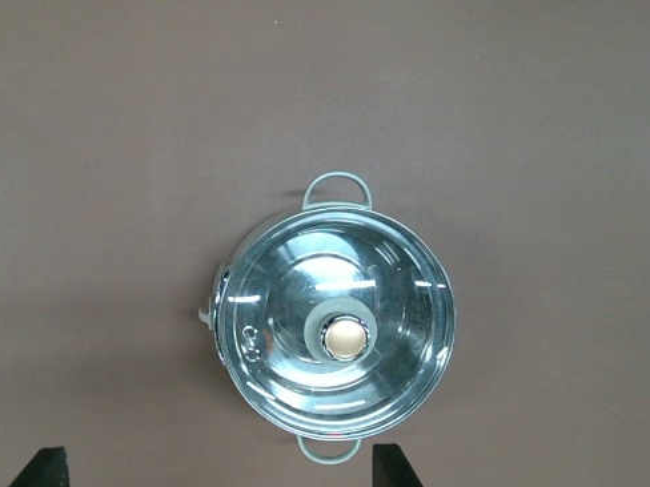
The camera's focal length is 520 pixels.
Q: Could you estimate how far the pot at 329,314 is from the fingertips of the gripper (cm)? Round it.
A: I'd put it at 33 cm.
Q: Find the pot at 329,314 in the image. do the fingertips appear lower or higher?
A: The fingertips are lower in the image.
